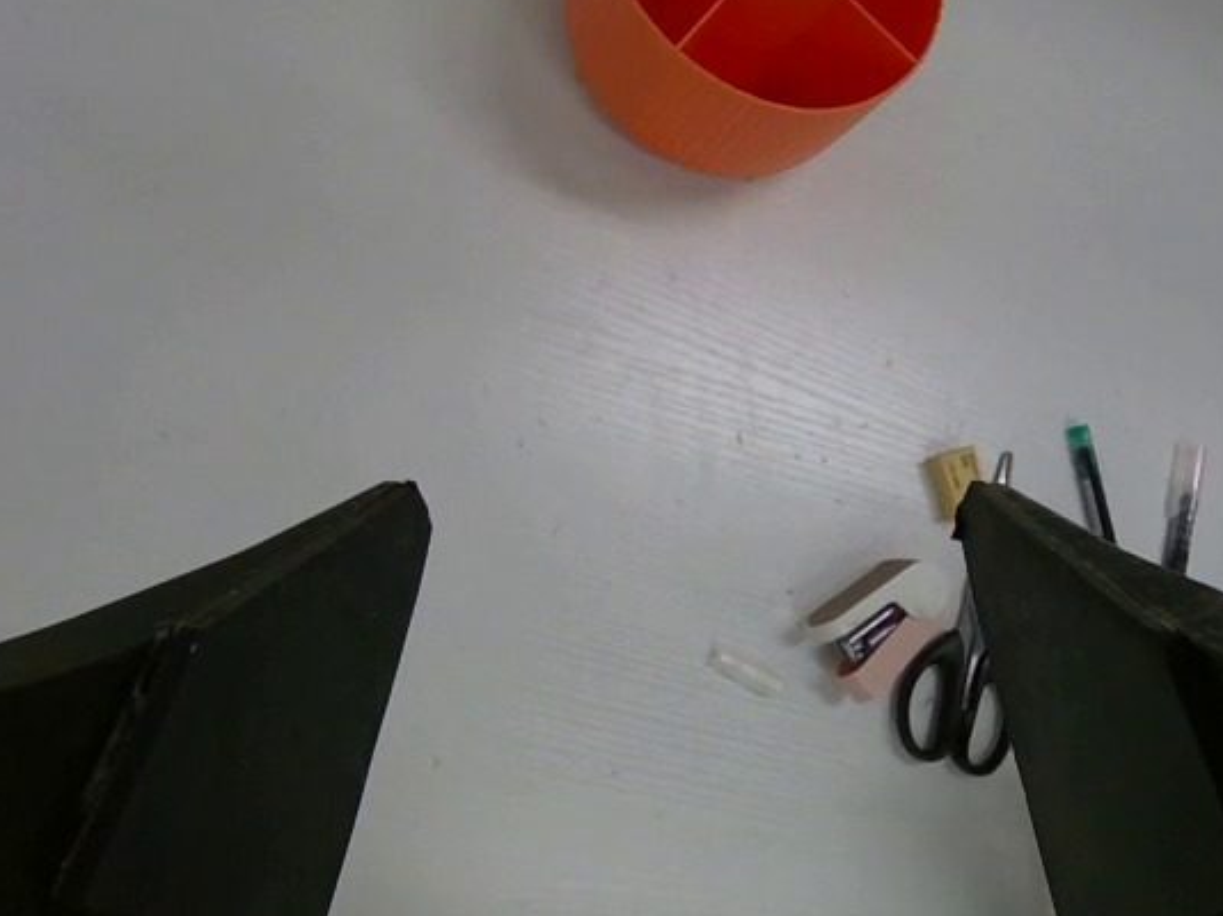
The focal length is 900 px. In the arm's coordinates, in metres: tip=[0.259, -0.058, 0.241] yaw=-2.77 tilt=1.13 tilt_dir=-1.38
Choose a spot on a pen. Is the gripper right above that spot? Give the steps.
Pen: at (1079, 440)
Spot straight below the gripper: (512, 553)
Offset right in the picture: about 0.291 m
Offset up in the picture: about 0.061 m
Picture right, in the arm's axes = (cos(yaw), sin(yaw)) = (cos(-2.77), sin(-2.77)) = (-0.932, -0.363)
Picture up, in the arm's axes = (-sin(yaw), cos(yaw)) = (0.363, -0.932)
Move = offset right * picture right + offset up * picture up = 0.291 * (-0.932, -0.363) + 0.061 * (0.363, -0.932) = (-0.249, -0.162) m
Target = tip + move = (0.259, -0.058) + (-0.249, -0.162) = (0.010, -0.220) m
Distance to move = sqrt((-0.249)^2 + (-0.162)^2) = 0.297 m
Lined up (within 0.02 m)? 0.297 >= 0.02, so no
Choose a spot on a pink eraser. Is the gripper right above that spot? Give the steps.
Pink eraser: at (866, 681)
Spot straight below the gripper: (512, 553)
Offset right in the picture: about 0.151 m
Offset up in the picture: about -0.055 m
Picture right, in the arm's axes = (cos(yaw), sin(yaw)) = (cos(-2.77), sin(-2.77)) = (-0.932, -0.363)
Picture up, in the arm's axes = (-sin(yaw), cos(yaw)) = (0.363, -0.932)
Move = offset right * picture right + offset up * picture up = 0.151 * (-0.932, -0.363) + (-0.055) * (0.363, -0.932) = (-0.161, -0.004) m
Target = tip + move = (0.259, -0.058) + (-0.161, -0.004) = (0.098, -0.062) m
Distance to move = sqrt((-0.161)^2 + (-0.004)^2) = 0.161 m
Lined up (within 0.02 m)? 0.161 >= 0.02, so no
